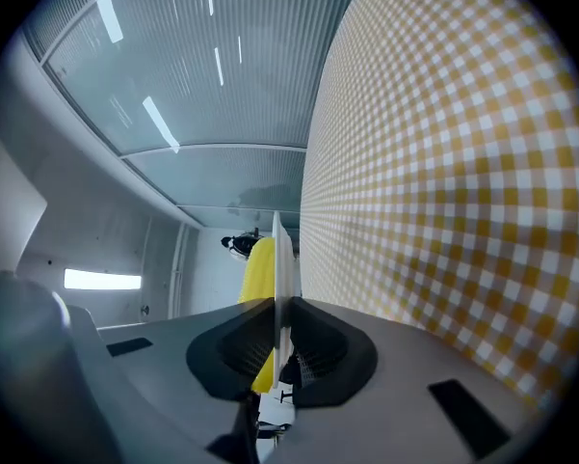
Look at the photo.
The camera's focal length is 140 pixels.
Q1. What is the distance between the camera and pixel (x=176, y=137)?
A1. around 74.3 cm

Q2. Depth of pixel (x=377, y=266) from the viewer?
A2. around 18.5 cm

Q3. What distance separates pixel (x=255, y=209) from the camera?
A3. around 193.8 cm

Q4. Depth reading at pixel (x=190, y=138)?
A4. around 77.4 cm

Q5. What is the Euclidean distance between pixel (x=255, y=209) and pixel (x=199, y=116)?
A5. around 136.4 cm

